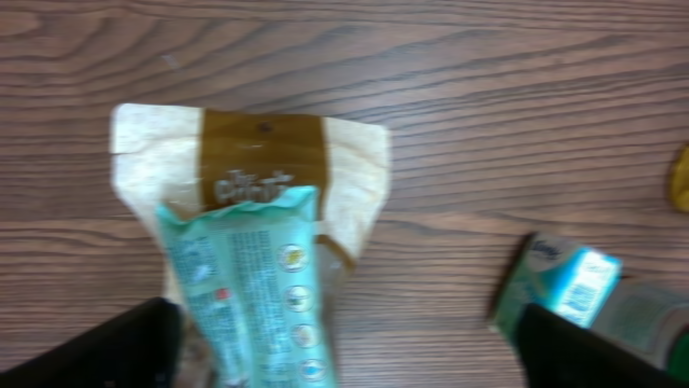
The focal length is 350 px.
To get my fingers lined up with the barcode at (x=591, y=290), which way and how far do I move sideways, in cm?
13.6 cm to the right
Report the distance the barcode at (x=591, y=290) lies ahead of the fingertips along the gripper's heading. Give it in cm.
~7.8 cm
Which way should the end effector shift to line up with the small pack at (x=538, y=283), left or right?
right
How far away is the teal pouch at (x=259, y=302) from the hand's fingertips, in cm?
~7.7 cm
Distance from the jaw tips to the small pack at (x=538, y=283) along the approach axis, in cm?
~9.3 cm
